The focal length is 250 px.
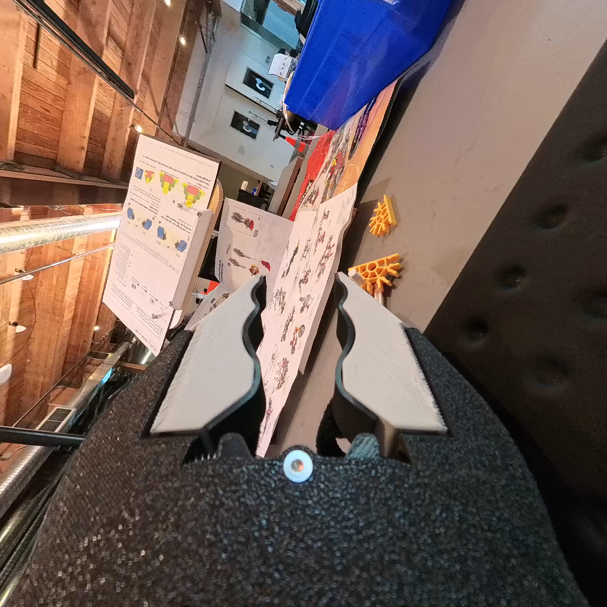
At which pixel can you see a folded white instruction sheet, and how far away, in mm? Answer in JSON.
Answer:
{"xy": [305, 259], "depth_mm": 334}

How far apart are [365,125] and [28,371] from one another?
6.620 m

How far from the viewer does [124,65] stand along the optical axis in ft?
14.017

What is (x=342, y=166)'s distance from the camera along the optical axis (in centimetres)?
33.8

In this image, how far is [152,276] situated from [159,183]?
0.678ft

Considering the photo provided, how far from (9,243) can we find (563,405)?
349.5cm

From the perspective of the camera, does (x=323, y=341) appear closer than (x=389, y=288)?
No

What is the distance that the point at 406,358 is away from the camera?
8.1 cm

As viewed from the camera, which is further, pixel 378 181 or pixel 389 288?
pixel 378 181

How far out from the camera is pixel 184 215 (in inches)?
20.64

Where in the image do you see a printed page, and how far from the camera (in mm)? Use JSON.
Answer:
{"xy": [161, 236], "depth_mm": 561}

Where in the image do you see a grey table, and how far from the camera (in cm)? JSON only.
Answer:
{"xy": [460, 131], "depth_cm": 16.5}

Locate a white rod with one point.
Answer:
(379, 295)

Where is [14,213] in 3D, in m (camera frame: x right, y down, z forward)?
(-3.158, -0.986, 2.782)

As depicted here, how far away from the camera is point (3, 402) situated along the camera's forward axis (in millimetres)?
4023

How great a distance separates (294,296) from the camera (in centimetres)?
32.4

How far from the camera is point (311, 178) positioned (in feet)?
1.637

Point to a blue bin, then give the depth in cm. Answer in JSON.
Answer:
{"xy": [355, 56], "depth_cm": 26.9}

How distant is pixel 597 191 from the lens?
0.074 metres

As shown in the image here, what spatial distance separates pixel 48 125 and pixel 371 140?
4975 millimetres

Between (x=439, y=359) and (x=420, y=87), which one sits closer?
(x=439, y=359)

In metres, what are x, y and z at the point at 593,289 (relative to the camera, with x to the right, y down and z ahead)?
(0.078, -0.004, 0.068)
